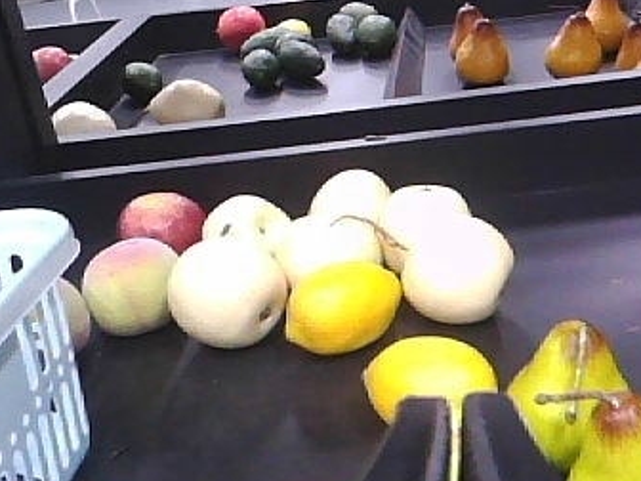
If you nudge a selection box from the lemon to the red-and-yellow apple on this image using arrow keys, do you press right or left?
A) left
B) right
A)
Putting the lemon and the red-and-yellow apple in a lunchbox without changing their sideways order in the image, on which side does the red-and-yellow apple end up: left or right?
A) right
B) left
B)
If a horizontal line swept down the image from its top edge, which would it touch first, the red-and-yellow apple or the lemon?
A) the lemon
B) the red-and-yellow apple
B)
